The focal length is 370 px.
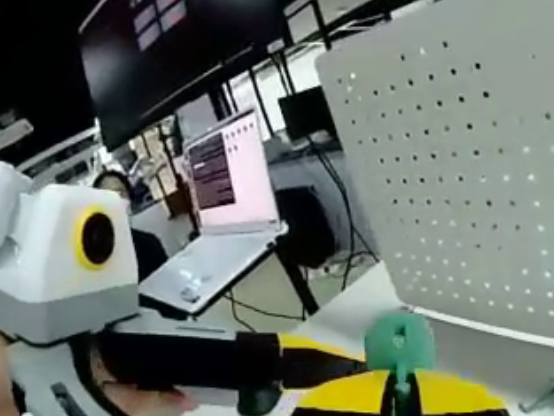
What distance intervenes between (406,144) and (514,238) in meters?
0.15

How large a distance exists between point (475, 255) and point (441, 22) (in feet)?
0.80

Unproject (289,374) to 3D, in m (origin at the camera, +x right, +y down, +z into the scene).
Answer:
(0.002, 0.089, 0.188)

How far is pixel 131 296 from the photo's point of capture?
181 millimetres

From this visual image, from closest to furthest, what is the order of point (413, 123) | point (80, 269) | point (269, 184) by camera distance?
point (80, 269), point (413, 123), point (269, 184)

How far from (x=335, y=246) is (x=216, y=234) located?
194.2 cm

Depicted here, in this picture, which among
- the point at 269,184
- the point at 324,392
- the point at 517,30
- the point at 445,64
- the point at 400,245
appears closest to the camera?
the point at 324,392

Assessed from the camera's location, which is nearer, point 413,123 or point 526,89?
point 526,89

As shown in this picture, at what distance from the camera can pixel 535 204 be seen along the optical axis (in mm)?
267

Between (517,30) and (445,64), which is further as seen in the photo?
(445,64)

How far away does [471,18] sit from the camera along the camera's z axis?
0.799 ft

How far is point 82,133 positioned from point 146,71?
5430 millimetres

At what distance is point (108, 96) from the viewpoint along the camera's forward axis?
33.22 inches

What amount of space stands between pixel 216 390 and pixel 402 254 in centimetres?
34.0

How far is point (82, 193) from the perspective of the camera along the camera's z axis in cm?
15.1

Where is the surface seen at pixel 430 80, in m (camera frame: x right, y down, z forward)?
(0.136, -0.119, 0.308)

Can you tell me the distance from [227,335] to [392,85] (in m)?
0.29

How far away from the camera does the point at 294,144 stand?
335.2 centimetres

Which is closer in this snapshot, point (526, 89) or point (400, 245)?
point (526, 89)

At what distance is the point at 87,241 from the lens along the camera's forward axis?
0.487ft

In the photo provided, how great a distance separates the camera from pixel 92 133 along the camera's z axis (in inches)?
209.58

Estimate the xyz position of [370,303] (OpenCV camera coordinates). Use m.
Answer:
(0.145, 0.155, 0.575)

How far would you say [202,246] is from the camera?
89.0 cm
